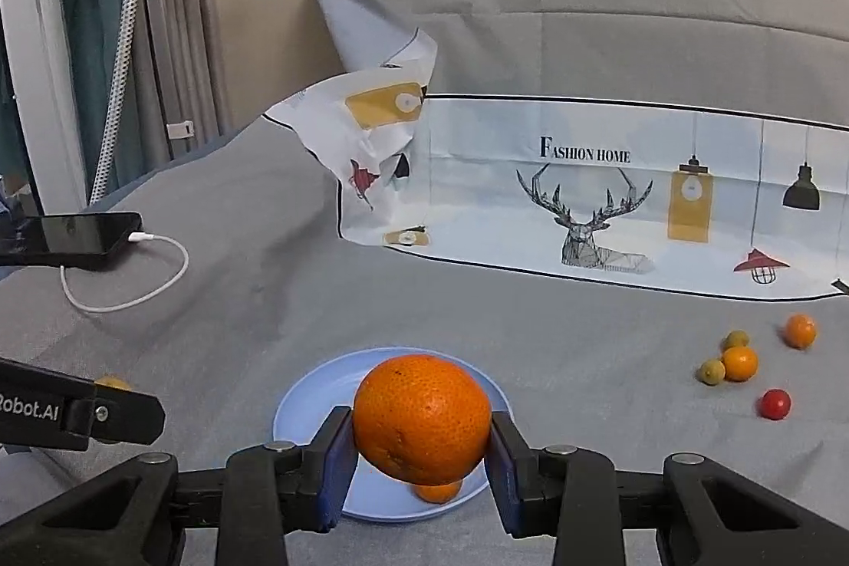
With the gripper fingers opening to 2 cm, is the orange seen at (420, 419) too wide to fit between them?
Yes.
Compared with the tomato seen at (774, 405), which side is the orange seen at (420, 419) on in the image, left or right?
left
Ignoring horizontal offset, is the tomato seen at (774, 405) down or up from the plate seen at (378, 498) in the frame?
up
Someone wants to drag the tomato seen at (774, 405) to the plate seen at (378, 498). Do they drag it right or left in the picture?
left
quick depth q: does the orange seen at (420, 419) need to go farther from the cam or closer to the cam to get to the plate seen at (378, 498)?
farther
